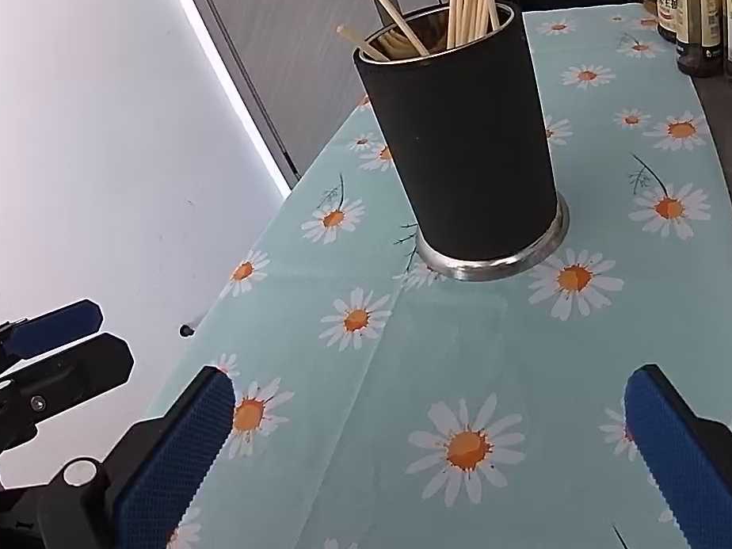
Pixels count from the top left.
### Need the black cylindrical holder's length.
8 inches

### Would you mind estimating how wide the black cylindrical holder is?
4 inches

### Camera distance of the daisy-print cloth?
9 inches

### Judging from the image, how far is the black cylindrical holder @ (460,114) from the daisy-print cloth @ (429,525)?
9 inches

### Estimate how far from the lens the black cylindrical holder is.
10 inches

